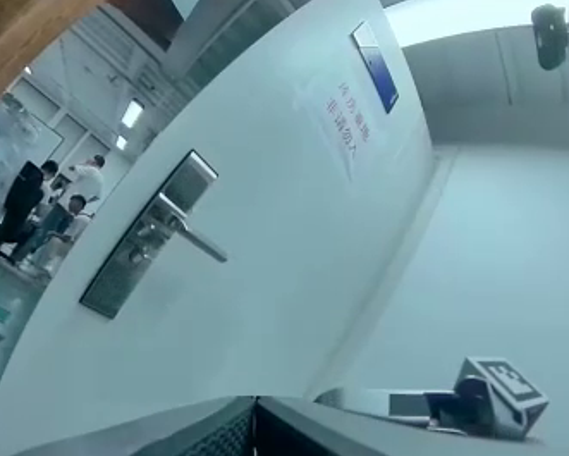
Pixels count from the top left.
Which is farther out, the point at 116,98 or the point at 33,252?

point at 116,98

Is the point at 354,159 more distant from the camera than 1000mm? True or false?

false

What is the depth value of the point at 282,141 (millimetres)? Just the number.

599

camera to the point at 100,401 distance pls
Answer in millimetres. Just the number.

385

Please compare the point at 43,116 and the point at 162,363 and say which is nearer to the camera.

point at 162,363

